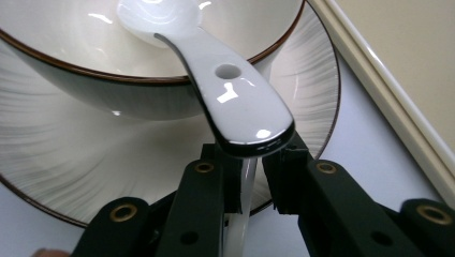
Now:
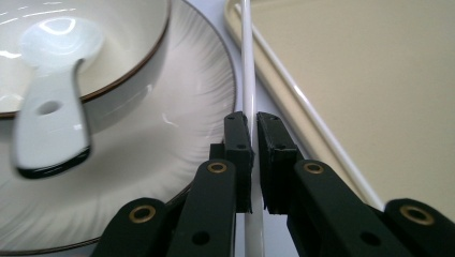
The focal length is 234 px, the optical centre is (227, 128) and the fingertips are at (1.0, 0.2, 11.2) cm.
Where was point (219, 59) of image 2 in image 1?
[315, 35]
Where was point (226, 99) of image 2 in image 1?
[327, 80]
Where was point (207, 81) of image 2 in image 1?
[298, 60]
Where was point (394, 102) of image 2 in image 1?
out of view
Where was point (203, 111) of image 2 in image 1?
[294, 94]
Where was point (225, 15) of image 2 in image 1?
out of view
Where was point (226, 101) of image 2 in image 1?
[327, 82]
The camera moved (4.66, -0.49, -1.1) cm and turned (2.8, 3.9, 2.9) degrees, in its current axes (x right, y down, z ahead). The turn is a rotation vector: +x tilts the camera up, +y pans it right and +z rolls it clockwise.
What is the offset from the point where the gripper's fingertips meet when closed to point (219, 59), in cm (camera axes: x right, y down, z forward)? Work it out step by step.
Match in image 1: (315, 35)
Lens distortion: small
Corrected for the turn = (315, 35) rotated by (-2.8, -3.9, -2.9) degrees = (292, 46)
Disparity in x = 292 - 219 = 73 px
Pixels from centre = 292 - 227 = 65 px
Depth = (focal length × move right - pixels from centre × move ahead) / disparity = (234 × 4.66 - 65 × (-1.1)) / 73 = (1090.44 - (-71.5)) / 73 = 1161.94 / 73 = 15.9 cm
Right of the camera = (x - centre x) × depth / focal length = (219 - 227) × 15.9 / 234 = -0.5 cm
Down from the camera = (y - centre y) × depth / focal length = (59 - 128) × 15.9 / 234 = -4.7 cm
From the fingertips = (right, down, depth) - fingertips = (-0.5, -4.7, 15.9) - (1.0, 0.2, 11.2) = (-1.5, -4.9, 4.7) cm
Between the fingers? no
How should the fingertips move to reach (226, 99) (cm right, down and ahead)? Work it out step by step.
Match in image 1: (327, 80)
Lens distortion: small
Corrected for the turn = (327, 80) rotated by (-2.8, -3.9, -2.9) degrees = (306, 88)
Disparity in x = 306 - 226 = 80 px
Pixels from centre = 306 - 227 = 79 px
Depth = (focal length × move right - pixels from centre × move ahead) / disparity = (234 × 4.66 - 79 × (-1.1)) / 80 = (1090.44 - (-86.9)) / 80 = 1177.34 / 80 = 14.7 cm
Right of the camera = (x - centre x) × depth / focal length = (226 - 227) × 14.7 / 234 = -0.1 cm
Down from the camera = (y - centre y) × depth / focal length = (99 - 128) × 14.7 / 234 = -1.8 cm
From the fingertips = (right, down, depth) - fingertips = (-0.1, -1.8, 14.7) - (1.0, 0.2, 11.2) = (-1.1, -2.0, 3.5) cm
Between the fingers? no
